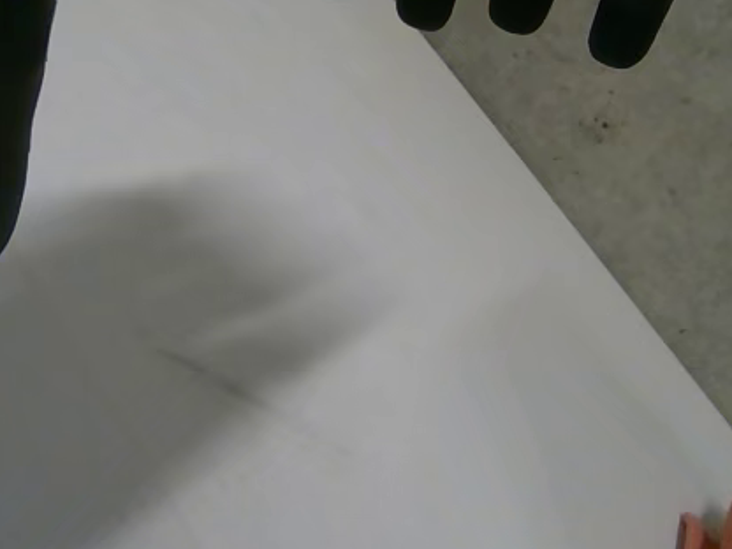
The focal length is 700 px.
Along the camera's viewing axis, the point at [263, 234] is 28.4 cm out.
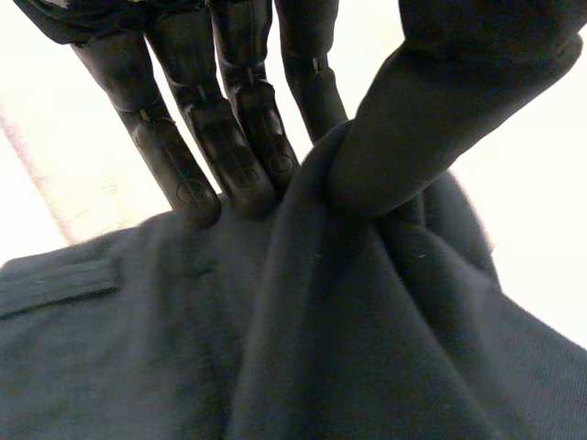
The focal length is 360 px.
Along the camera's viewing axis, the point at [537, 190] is 62.3 cm out.
